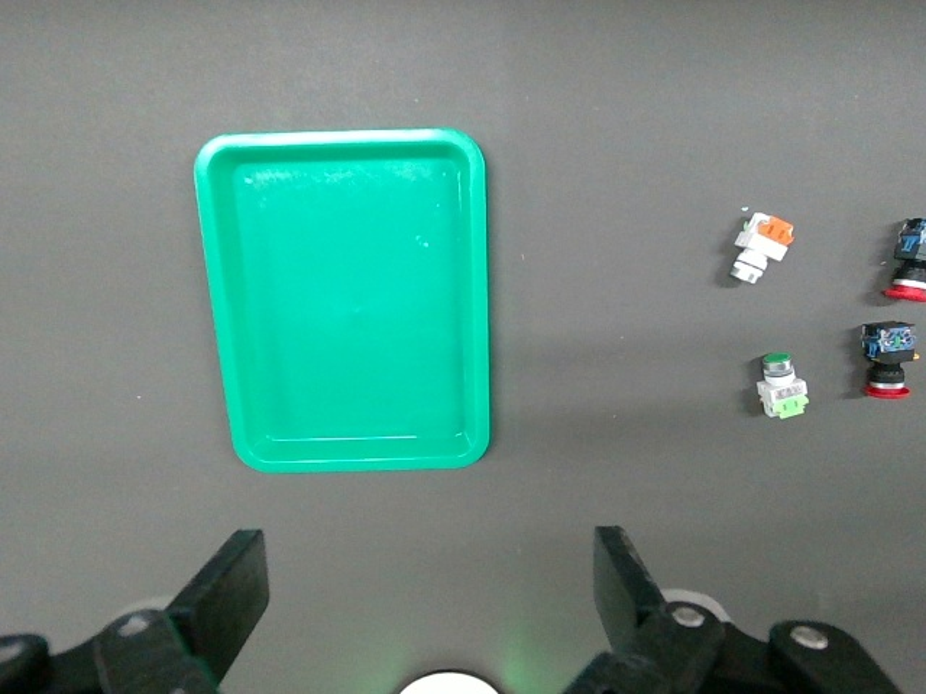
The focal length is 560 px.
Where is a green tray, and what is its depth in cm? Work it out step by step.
Position in the image: (345, 237)
Opposite edges: (338, 131), (348, 469)
Size in pixels = √((348 - 338)² + (469 - 131)²) = 338 px
Actual size ≈ 33.1 cm
Distance = focal length × actual size / size in pixels = 560 × 33.1 / 338 = 54.8 cm
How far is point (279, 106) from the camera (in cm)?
51.6
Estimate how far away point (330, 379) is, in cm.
58.4
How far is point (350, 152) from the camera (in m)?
0.519
